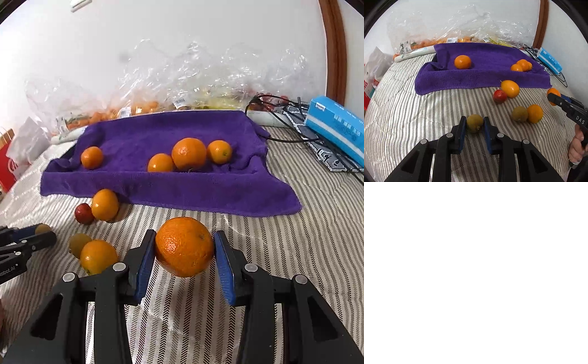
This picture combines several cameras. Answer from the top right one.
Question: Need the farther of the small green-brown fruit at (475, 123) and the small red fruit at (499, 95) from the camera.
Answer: the small red fruit

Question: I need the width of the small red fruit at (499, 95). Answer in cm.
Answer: 2.5 cm

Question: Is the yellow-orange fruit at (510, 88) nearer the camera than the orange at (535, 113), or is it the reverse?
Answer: the orange

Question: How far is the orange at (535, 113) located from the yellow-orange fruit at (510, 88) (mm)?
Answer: 66 mm

